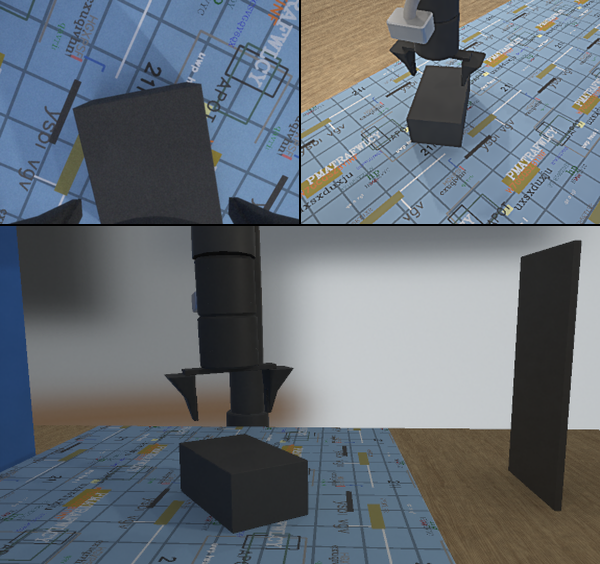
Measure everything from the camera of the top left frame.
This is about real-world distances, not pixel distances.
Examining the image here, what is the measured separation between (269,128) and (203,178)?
10.5cm

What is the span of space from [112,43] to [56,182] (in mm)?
151

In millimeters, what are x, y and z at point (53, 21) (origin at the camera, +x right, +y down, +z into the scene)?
(-89, -84, 212)

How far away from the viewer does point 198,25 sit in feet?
0.70

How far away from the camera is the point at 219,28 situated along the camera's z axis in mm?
215

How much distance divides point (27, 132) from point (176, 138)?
154 millimetres

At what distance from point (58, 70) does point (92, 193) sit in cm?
13.0

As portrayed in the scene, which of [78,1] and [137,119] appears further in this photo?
[78,1]

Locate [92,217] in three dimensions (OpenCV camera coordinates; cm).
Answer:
(-6.1, 11.1, 24.2)

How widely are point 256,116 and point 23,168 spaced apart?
0.788 ft

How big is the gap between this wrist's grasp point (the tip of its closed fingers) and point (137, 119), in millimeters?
59

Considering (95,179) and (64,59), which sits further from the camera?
(64,59)

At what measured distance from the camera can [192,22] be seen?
0.701ft

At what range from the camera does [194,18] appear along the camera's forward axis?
213 millimetres

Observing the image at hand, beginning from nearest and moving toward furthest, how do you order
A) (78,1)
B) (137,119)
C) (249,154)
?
(137,119)
(78,1)
(249,154)

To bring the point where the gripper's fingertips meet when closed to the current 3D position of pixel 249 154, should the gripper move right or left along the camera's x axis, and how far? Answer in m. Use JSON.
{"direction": "right", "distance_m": 0.099}

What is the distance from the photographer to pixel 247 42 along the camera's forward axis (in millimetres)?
217

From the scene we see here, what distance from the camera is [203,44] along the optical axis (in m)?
0.22

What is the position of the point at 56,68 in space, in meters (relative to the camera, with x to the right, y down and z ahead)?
(-0.088, -0.042, 0.218)

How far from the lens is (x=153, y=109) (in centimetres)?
16.1

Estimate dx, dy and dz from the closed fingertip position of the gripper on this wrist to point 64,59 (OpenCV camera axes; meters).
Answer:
(-0.084, -0.103, 0.086)

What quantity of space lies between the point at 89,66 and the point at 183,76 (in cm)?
9.1

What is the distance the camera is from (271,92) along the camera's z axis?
22.5 centimetres

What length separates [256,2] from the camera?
21.2cm

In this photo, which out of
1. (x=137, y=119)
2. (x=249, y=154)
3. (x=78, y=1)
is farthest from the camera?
(x=249, y=154)
